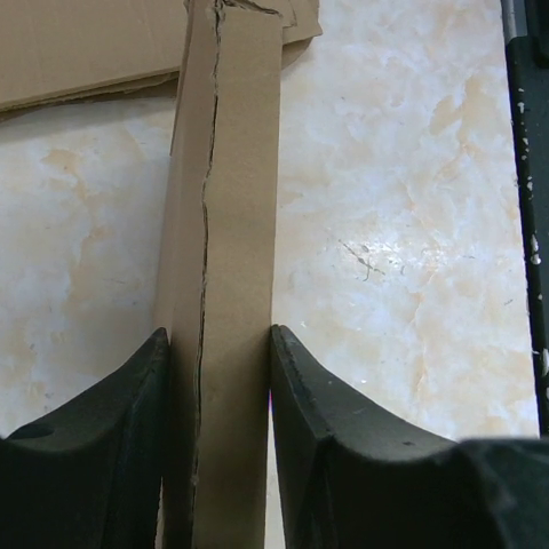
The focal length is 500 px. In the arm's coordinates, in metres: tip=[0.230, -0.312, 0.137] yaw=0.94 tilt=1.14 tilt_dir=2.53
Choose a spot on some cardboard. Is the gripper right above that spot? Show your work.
Cardboard: at (213, 305)
Where the gripper would land: (223, 338)
Offset right in the picture ≈ -0.002 m
Offset up in the picture ≈ 0.006 m
Picture right, in the arm's axes = (cos(yaw), sin(yaw)) = (cos(0.94), sin(0.94)) = (0.590, 0.808)
Picture up, in the arm's axes = (-sin(yaw), cos(yaw)) = (-0.808, 0.590)
Move = offset right × picture right + offset up × picture up = -0.002 × (0.590, 0.808) + 0.006 × (-0.808, 0.590) = (-0.006, 0.002) m
Goal = tip + move = (0.230, -0.312) + (-0.006, 0.002) = (0.224, -0.310) m
Length of the move = √((-0.006)² + 0.002²) = 0.006 m
Lined up (within 0.02 m)? 0.006 < 0.02, so yes
